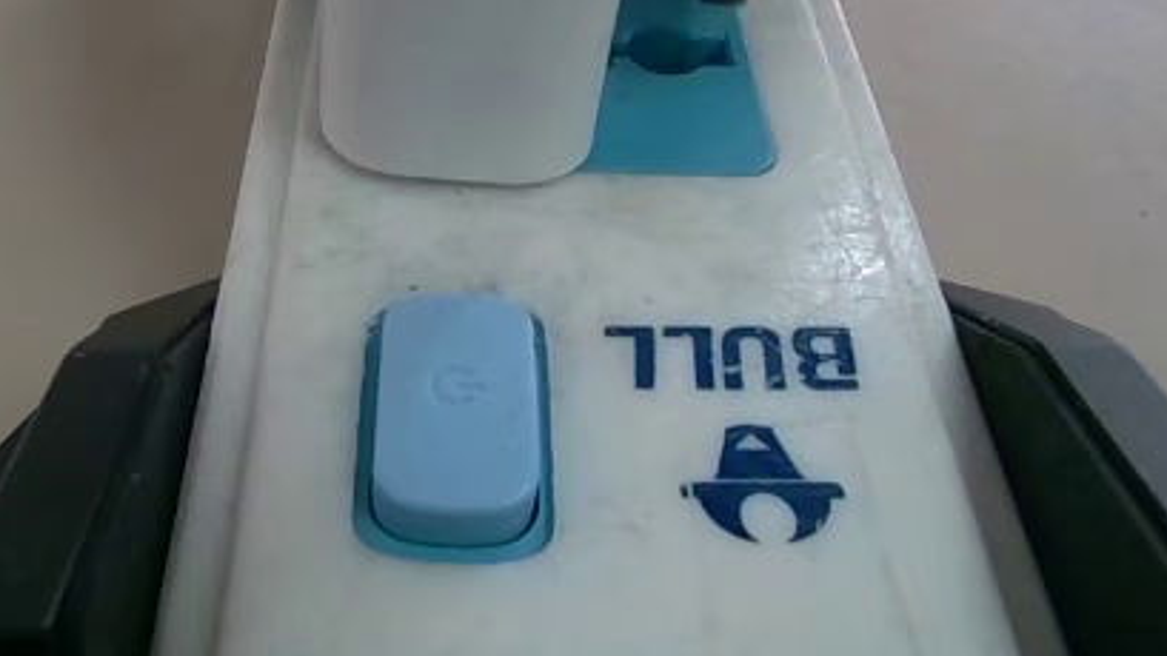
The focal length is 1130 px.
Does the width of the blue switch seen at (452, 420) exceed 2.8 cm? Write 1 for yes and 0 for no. 0
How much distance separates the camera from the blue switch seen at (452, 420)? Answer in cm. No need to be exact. 8 cm.
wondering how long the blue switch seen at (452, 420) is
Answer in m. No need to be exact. 0.02 m.
